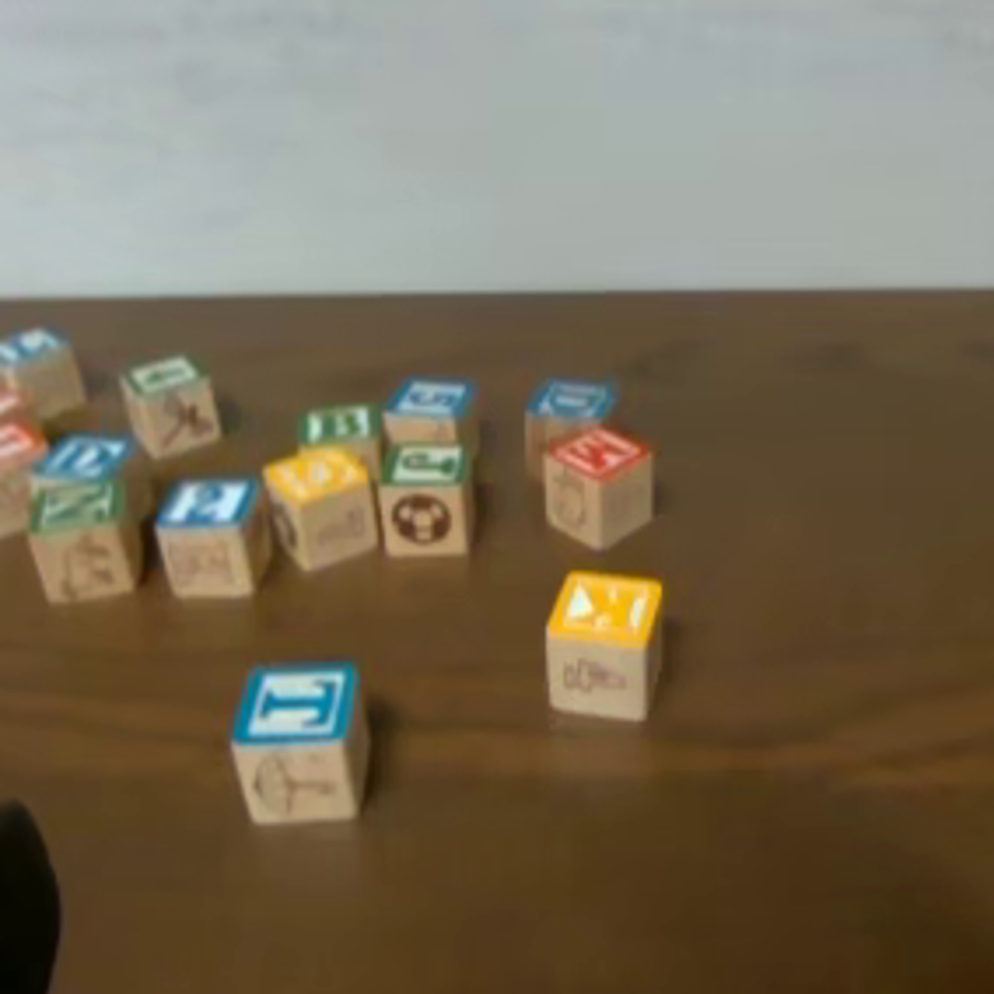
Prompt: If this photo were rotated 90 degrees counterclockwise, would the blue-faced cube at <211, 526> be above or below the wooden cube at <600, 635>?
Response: Below.

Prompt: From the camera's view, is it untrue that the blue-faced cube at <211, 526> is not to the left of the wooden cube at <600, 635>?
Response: Yes.

